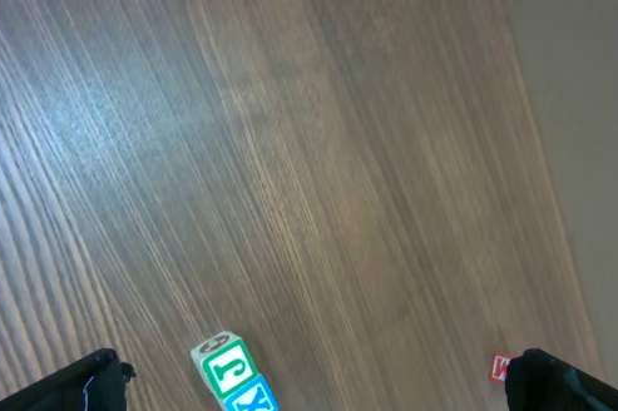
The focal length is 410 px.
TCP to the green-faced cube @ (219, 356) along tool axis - 4.9 inches.
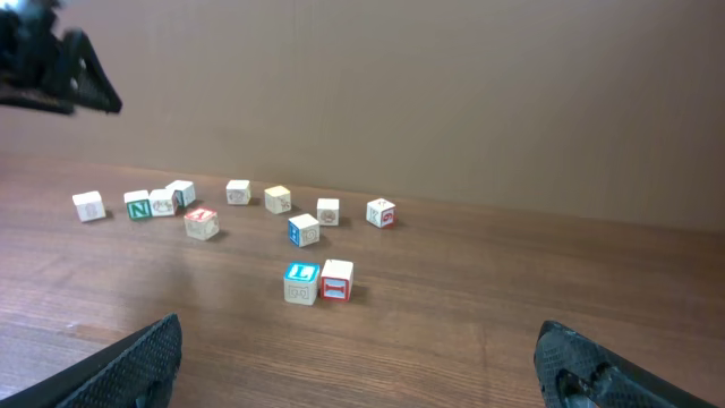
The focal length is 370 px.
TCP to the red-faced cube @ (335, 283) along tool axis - 9.4 inches.
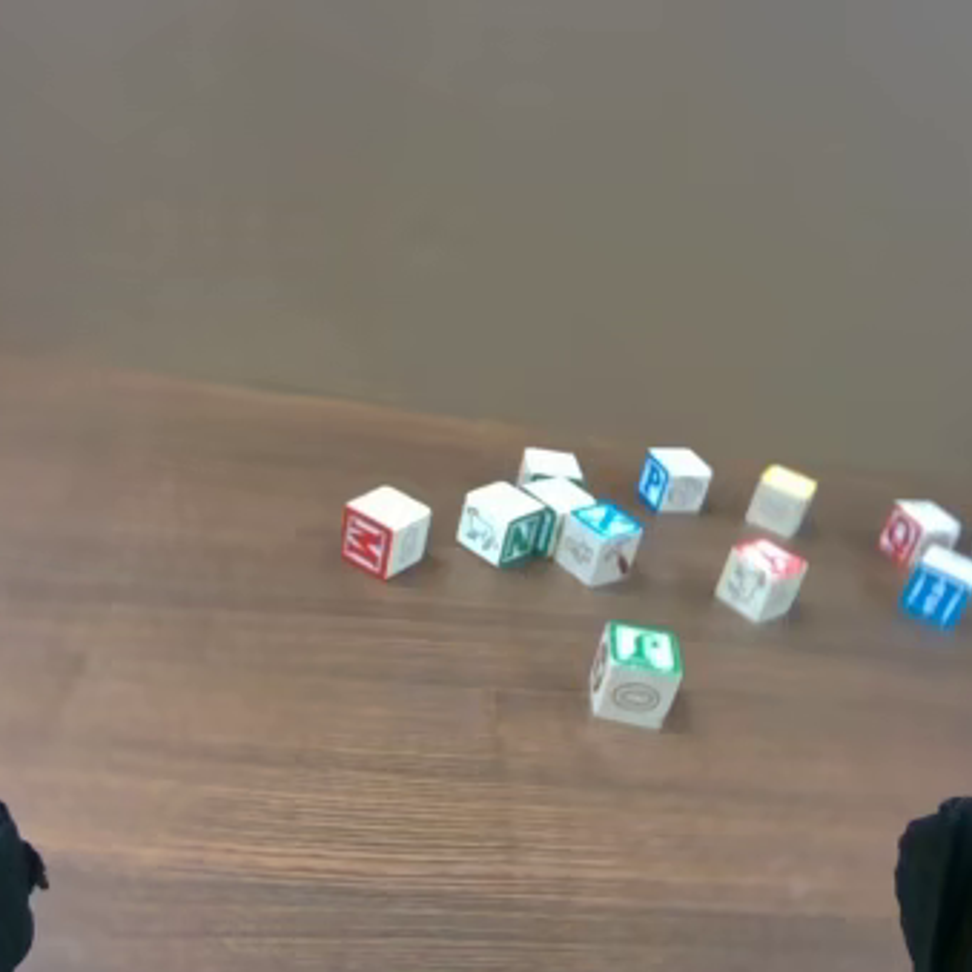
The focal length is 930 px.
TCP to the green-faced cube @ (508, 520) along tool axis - 13.6 inches.
